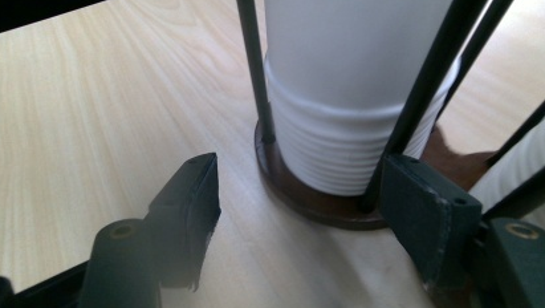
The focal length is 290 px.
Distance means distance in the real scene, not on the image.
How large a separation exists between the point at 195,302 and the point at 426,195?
0.359ft

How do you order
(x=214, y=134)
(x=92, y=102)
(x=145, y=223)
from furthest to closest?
(x=92, y=102) → (x=214, y=134) → (x=145, y=223)

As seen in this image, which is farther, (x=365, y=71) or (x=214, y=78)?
(x=214, y=78)

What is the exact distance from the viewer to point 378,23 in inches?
3.25

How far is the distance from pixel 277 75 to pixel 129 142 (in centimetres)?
12.4

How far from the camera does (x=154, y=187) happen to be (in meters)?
0.167

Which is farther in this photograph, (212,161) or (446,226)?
(212,161)

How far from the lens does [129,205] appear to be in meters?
0.161

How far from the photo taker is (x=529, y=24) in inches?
9.45

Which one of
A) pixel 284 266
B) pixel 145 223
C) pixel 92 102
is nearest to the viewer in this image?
pixel 145 223

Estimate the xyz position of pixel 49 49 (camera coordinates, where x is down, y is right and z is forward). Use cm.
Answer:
(-9.5, -20.4, 26.3)

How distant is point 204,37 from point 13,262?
0.675 ft

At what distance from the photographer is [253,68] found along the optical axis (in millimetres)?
136

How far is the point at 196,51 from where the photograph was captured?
0.245 metres

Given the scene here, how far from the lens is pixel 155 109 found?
0.675 ft

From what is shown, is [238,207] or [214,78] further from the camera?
[214,78]

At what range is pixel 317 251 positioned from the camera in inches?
5.51

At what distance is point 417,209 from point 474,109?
154mm

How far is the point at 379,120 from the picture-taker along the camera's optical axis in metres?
0.092

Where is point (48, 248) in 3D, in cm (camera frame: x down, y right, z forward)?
(4.9, -11.6, 14.9)

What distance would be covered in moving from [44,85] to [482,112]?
0.327 metres

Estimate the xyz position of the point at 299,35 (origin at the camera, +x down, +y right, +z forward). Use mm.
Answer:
(-39, 9, 95)

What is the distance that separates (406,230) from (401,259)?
6.4cm
